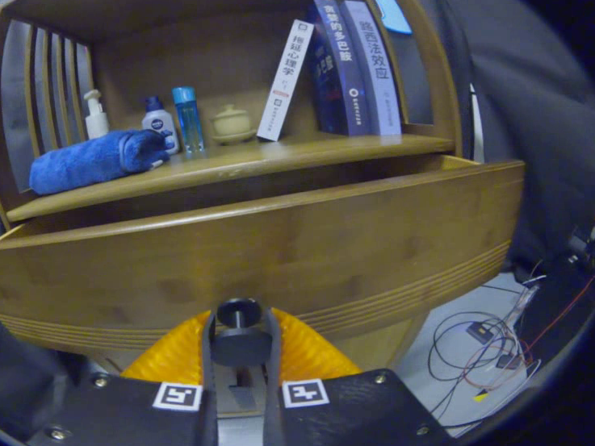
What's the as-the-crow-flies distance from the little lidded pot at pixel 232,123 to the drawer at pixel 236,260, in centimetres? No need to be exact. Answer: 36 cm.
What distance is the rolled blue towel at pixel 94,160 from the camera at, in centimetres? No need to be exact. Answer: 22 cm.
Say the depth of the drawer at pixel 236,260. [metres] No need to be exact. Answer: 0.14 m.
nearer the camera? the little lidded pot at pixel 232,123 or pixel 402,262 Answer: Pixel 402,262.
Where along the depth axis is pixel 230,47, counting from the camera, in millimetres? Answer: 438 mm.
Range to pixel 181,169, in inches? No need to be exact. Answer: 9 in.
